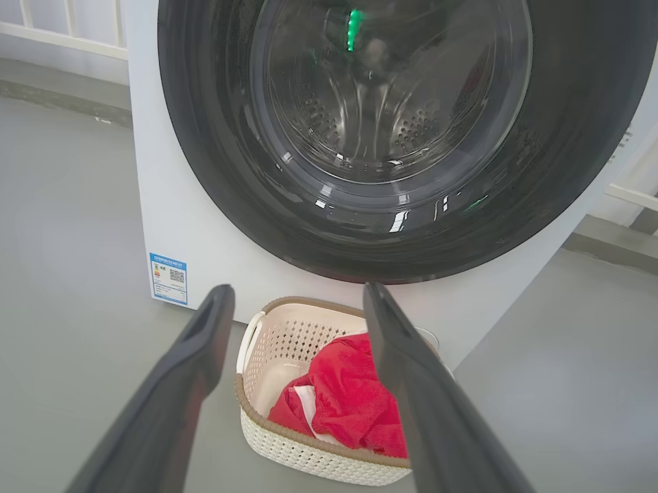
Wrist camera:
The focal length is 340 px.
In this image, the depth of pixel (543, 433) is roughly 0.669 metres.
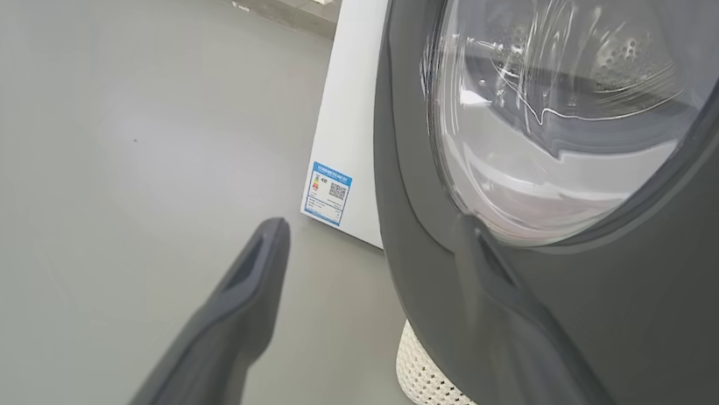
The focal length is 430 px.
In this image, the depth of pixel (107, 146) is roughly 0.687 metres.
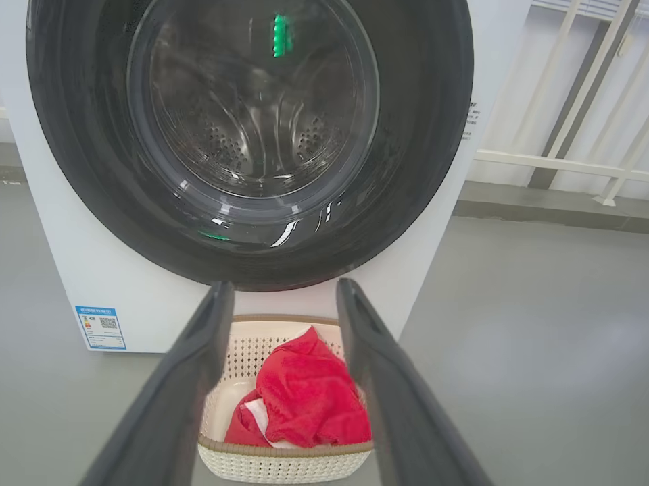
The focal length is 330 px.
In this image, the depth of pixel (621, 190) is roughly 1.556 metres.
